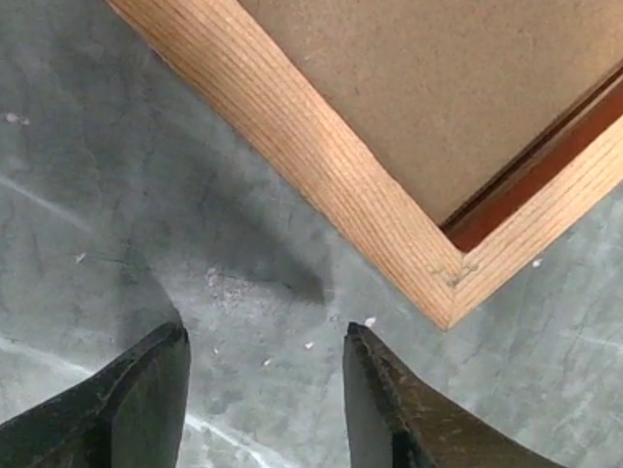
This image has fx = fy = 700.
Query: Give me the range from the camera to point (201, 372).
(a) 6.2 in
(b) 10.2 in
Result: (a) 6.2 in
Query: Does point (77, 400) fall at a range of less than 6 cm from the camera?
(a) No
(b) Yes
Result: (a) No
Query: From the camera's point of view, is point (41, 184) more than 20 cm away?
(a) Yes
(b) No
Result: (b) No
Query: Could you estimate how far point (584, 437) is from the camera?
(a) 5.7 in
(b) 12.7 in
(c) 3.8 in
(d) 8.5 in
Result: (d) 8.5 in
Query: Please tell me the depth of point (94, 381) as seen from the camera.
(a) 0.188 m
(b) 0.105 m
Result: (b) 0.105 m
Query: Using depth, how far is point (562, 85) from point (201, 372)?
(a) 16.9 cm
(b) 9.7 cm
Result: (b) 9.7 cm
